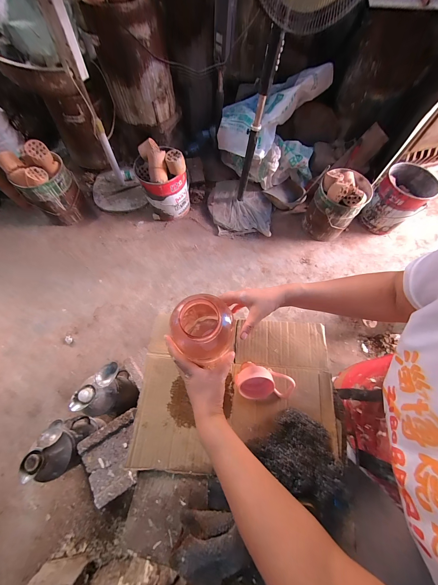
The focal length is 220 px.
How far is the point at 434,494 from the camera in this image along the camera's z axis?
0.638 ft

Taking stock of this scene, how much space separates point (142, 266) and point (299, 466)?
131.3cm

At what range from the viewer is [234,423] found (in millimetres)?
440

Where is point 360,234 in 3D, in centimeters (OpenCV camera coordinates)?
(98.6, -40.2, 154.8)

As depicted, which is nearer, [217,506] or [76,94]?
[217,506]

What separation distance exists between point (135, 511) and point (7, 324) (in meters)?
1.428

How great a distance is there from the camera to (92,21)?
1088 mm

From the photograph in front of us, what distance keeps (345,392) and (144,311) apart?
108.0 centimetres

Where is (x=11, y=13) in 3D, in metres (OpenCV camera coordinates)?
(-1.035, -1.390, 1.107)

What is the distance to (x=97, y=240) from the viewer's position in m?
1.529

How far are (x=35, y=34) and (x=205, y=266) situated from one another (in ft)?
4.668

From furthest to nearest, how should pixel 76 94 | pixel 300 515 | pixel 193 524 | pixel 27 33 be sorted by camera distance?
1. pixel 76 94
2. pixel 27 33
3. pixel 193 524
4. pixel 300 515

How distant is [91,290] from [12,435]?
781 millimetres

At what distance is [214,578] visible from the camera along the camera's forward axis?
0.351m

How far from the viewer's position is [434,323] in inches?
9.09

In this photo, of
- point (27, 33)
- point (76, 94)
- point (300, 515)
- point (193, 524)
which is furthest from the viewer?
point (76, 94)

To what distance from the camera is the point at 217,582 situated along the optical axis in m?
0.353

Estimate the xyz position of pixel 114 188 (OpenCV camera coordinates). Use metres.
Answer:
(-0.789, -0.784, 1.672)

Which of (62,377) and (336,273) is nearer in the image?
(62,377)

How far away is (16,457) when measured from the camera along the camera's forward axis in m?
1.008

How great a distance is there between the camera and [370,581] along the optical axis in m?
0.197

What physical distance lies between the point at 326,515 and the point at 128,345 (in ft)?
3.557
